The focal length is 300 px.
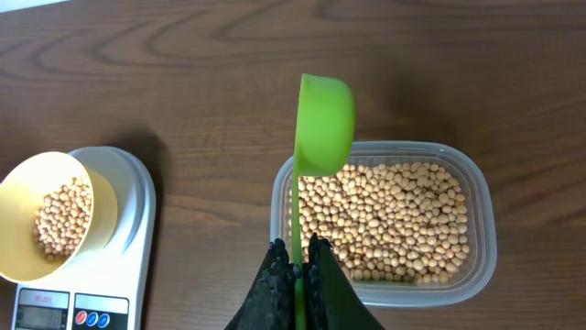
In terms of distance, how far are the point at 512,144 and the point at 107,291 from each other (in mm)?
429

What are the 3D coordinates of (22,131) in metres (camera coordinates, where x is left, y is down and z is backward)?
(0.381, -0.045, -0.419)

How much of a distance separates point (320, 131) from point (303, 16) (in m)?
0.303

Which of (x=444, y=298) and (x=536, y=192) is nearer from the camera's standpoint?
(x=444, y=298)

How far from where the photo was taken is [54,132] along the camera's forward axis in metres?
0.406

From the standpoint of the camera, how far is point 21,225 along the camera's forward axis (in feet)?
0.991

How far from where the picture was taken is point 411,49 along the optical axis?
1.074ft

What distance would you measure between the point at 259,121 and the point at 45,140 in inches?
12.16

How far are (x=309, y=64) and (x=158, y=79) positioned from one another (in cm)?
20.1

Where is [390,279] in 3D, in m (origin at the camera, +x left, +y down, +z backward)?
(-0.077, 0.089, -0.228)

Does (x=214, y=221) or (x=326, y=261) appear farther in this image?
(x=214, y=221)

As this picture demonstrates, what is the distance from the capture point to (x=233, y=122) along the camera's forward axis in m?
0.350

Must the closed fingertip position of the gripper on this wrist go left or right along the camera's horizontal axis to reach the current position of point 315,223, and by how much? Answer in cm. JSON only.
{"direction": "right", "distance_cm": 2.1}

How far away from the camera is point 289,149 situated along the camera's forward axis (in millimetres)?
326

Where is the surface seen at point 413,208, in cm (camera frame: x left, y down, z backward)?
(-10.0, 3.7, -24.1)

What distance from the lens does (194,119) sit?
14.27 inches

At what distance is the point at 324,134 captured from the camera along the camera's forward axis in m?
0.118

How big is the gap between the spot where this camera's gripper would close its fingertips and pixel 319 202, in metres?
0.158

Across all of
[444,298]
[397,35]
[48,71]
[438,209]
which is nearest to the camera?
[444,298]

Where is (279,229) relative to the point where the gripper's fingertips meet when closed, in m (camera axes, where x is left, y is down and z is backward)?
(0.008, 0.018, -0.141)

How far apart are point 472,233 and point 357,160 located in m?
0.099

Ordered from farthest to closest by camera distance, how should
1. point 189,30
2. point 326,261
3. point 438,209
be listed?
1. point 189,30
2. point 438,209
3. point 326,261

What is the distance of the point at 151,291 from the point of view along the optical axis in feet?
1.041

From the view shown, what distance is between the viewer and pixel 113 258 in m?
0.305

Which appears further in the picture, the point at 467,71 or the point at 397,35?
the point at 397,35

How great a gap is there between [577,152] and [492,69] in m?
0.108

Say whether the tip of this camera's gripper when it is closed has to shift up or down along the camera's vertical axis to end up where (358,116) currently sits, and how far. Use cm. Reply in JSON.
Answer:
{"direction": "up", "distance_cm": 8.5}
